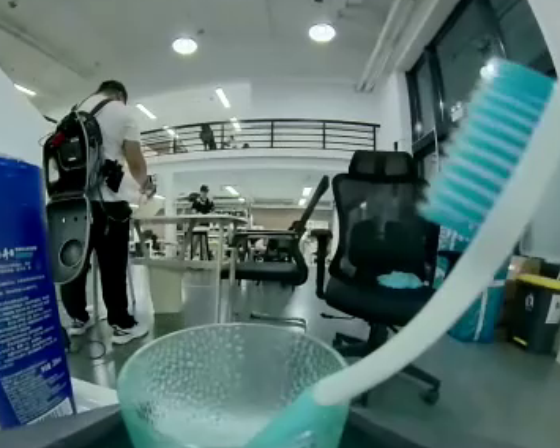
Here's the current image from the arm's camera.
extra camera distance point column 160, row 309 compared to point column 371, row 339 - 0.65m.
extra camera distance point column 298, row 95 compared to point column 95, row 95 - 4.68m.
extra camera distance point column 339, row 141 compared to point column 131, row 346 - 4.74m.
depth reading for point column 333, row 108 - 5.80m.
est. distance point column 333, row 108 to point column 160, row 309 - 5.87m.
